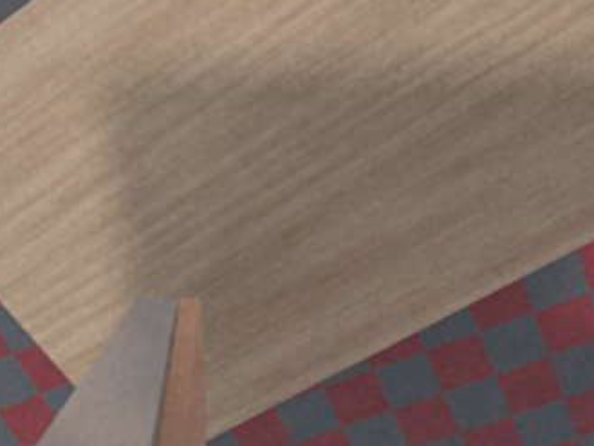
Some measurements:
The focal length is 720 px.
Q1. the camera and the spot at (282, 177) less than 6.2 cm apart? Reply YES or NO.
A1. NO

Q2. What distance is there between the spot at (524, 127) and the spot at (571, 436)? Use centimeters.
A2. around 9.1 cm

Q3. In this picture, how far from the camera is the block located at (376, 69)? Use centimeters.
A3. around 8.0 cm

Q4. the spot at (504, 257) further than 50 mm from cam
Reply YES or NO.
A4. YES

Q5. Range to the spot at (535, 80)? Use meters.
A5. around 0.081 m

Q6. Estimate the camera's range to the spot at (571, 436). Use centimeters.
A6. around 15.1 cm

